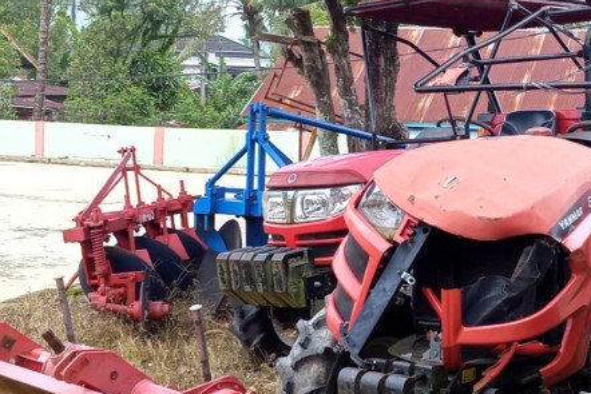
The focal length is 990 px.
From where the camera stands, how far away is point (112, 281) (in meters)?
6.53

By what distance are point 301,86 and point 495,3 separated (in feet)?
58.8

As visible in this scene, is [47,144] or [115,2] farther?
[115,2]

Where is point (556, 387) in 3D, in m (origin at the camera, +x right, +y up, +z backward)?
(0.93, -0.68, -3.47)

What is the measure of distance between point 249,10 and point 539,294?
110 ft

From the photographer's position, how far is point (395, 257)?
3.14 m

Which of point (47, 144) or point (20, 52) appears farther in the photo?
point (20, 52)

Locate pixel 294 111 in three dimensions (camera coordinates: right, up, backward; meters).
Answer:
(0.00, 1.09, -12.66)

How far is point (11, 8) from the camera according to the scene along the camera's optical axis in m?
53.3

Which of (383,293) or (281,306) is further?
(281,306)

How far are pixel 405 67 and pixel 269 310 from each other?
17850 mm

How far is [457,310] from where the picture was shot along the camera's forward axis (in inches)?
120

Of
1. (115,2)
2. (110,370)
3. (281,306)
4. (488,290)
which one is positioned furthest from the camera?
(115,2)

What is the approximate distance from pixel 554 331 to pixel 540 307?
16cm

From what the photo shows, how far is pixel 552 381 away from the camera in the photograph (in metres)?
3.20

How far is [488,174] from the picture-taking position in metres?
3.14

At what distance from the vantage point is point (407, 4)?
19.0ft

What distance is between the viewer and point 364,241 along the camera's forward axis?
331 centimetres

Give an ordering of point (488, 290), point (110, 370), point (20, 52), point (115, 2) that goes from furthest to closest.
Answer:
point (20, 52)
point (115, 2)
point (110, 370)
point (488, 290)

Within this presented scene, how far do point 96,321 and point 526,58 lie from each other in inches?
142

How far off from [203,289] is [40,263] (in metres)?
4.20

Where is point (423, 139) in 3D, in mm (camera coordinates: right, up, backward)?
(727, 328, -5618)

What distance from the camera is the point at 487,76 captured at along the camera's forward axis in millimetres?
5160
